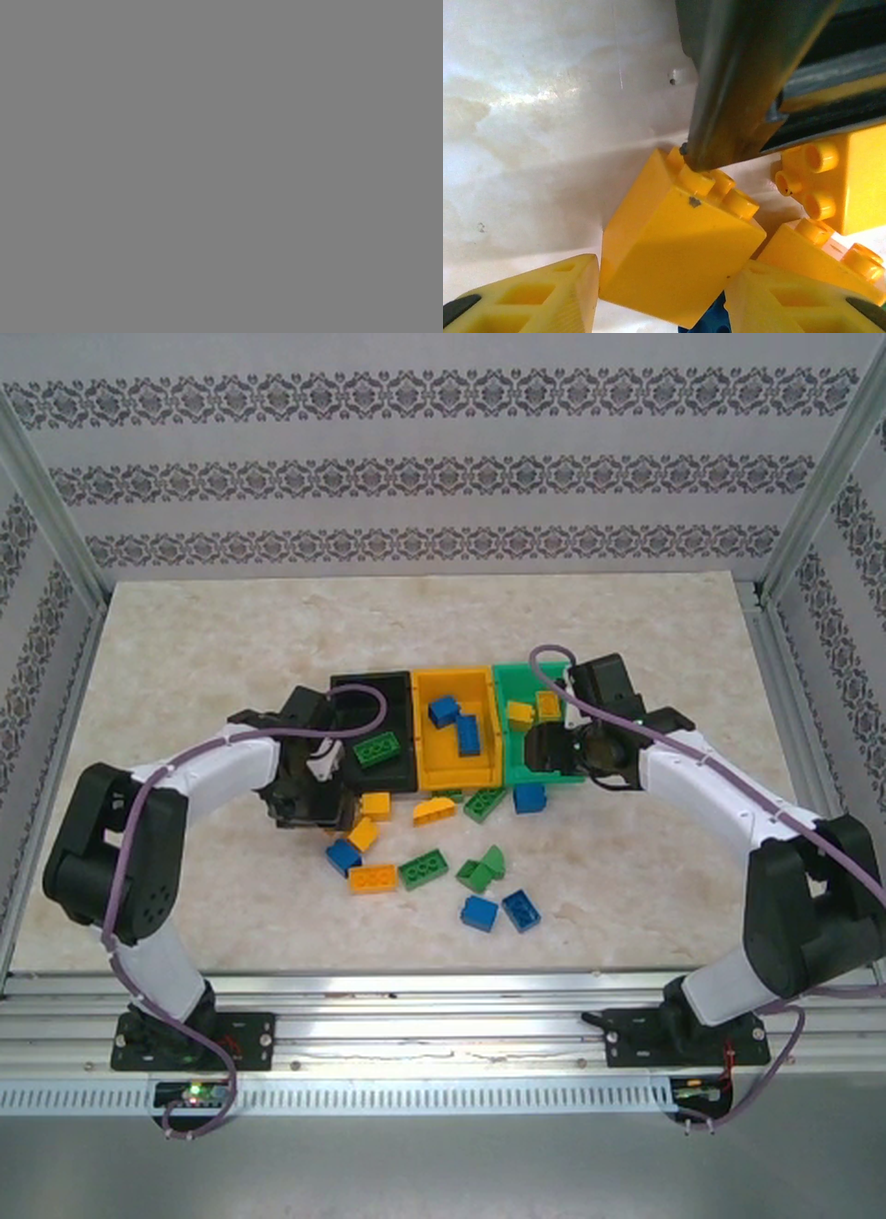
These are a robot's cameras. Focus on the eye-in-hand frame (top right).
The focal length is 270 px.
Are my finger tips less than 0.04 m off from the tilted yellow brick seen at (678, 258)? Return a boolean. True
